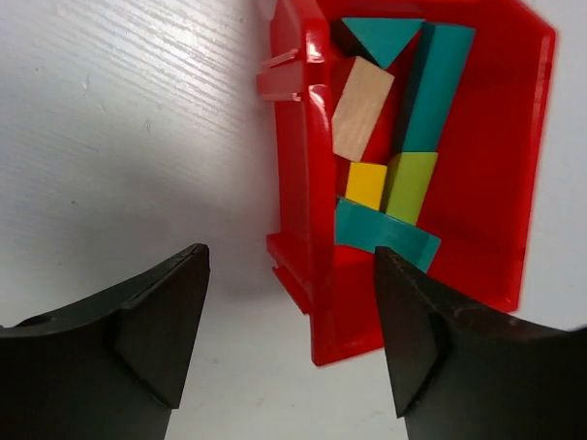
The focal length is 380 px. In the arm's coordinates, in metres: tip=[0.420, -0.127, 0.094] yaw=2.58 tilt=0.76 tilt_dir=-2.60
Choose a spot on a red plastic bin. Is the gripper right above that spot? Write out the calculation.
Red plastic bin: pixel (477, 207)
Going straight down, the gripper lands at: (241, 212)
Offset right in the picture ≈ 0.120 m
Offset up in the picture ≈ 0.005 m
Picture right, in the arm's axes = (cos(yaw), sin(yaw)) = (cos(2.58), sin(2.58)) = (-0.846, 0.533)
Picture up, in the arm's axes = (-sin(yaw), cos(yaw)) = (-0.533, -0.846)
Move = offset right × picture right + offset up × picture up = 0.120 × (-0.846, 0.533) + 0.005 × (-0.533, -0.846) = (-0.104, 0.060) m
Goal = tip + move = (0.420, -0.127) + (-0.104, 0.060) = (0.316, -0.067) m
Length of the move = √((-0.104)² + 0.060²) = 0.120 m
Lined up (within 0.02 m)? 0.120 ≥ 0.02, so no
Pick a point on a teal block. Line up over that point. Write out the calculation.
Teal block: pixel (444, 47)
Going straight down, the gripper lands at: (241, 212)
Offset right in the picture ≈ 0.101 m
Offset up in the picture ≈ 0.089 m
Picture right, in the arm's axes = (cos(yaw), sin(yaw)) = (cos(2.58), sin(2.58)) = (-0.846, 0.533)
Picture up, in the arm's axes = (-sin(yaw), cos(yaw)) = (-0.533, -0.846)
Move = offset right × picture right + offset up × picture up = 0.101 × (-0.846, 0.533) + 0.089 × (-0.533, -0.846) = (-0.133, -0.021) m
Goal = tip + move = (0.420, -0.127) + (-0.133, -0.021) = (0.287, -0.148) m
Length of the move = √((-0.133)² + (-0.021)²) = 0.135 m
Lined up already (within 0.02 m)? 0.135 ≥ 0.02, so no
